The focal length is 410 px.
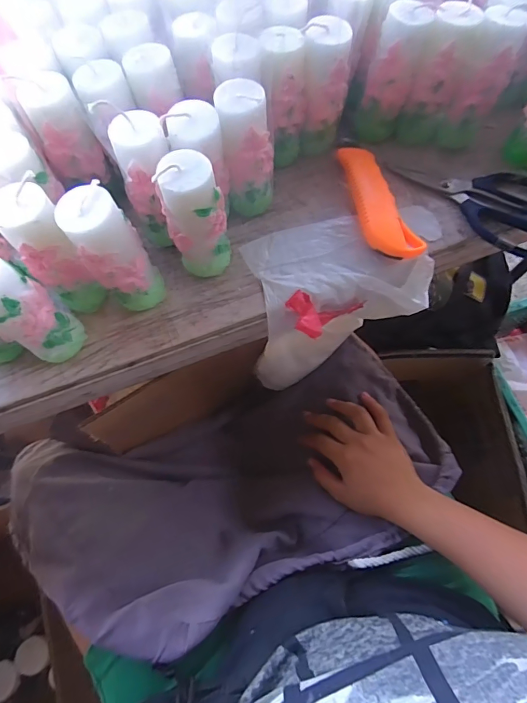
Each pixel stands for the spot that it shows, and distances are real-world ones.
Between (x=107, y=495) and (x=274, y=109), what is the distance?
0.42 meters

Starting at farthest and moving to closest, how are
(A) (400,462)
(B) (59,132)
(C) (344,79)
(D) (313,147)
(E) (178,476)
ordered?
(E) (178,476)
(A) (400,462)
(D) (313,147)
(C) (344,79)
(B) (59,132)

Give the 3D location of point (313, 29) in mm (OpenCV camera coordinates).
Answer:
(39, -253, 324)

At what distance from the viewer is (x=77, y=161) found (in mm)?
329

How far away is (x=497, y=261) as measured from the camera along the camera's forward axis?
763mm

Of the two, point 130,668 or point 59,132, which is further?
point 130,668

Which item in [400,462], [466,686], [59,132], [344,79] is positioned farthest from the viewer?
[400,462]

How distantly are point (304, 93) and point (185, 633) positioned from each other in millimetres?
497

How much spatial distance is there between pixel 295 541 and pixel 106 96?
46.5 centimetres

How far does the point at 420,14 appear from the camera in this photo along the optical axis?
330 mm

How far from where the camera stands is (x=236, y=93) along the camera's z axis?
295 millimetres

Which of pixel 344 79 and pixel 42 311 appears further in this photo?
pixel 344 79

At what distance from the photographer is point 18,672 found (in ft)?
2.20

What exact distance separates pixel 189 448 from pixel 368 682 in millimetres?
334

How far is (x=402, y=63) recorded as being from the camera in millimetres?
351

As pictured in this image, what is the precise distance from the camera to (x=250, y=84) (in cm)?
29.9

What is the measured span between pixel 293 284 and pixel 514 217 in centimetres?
21.9

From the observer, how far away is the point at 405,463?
448 millimetres

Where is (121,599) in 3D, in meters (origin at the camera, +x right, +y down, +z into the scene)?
(-0.143, 0.249, 0.413)

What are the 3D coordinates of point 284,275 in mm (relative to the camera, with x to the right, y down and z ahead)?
(19, -67, 366)

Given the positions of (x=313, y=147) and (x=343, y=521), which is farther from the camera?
(x=343, y=521)

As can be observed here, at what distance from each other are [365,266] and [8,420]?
33.8 centimetres

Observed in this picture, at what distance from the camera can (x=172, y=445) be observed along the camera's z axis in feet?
1.72
